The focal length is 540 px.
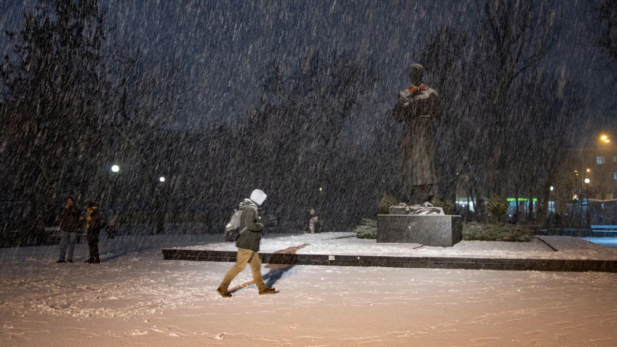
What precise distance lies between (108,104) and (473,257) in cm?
2477

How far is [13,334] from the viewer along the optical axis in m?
5.68

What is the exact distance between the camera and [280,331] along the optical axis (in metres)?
5.85

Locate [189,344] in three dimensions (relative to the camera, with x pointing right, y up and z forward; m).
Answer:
(-1.16, -1.67, 5.25)

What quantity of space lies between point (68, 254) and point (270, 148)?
32.9 meters

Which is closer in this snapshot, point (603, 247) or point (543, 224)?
point (603, 247)

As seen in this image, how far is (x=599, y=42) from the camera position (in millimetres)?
24938

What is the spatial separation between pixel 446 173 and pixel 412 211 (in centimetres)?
2925

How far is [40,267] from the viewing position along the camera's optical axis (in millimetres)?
12352

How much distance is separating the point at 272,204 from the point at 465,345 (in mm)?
43418

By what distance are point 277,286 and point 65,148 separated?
75.9 ft

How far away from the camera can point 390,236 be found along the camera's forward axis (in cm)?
1600

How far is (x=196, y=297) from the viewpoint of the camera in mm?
8094

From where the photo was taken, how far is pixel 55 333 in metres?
5.70

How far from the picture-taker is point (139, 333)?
18.7 feet

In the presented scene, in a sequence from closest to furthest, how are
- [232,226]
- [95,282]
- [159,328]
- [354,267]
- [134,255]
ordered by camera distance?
[159,328]
[232,226]
[95,282]
[354,267]
[134,255]

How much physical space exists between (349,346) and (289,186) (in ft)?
141

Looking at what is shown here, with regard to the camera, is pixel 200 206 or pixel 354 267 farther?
pixel 200 206

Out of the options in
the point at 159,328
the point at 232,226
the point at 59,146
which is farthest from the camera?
the point at 59,146

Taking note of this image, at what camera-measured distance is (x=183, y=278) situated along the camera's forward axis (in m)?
10.2

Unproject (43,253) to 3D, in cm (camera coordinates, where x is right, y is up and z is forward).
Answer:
(-795, -240, 1620)

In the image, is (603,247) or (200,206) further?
(200,206)

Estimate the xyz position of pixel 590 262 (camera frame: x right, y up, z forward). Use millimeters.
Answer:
(5924, -1872, 11344)
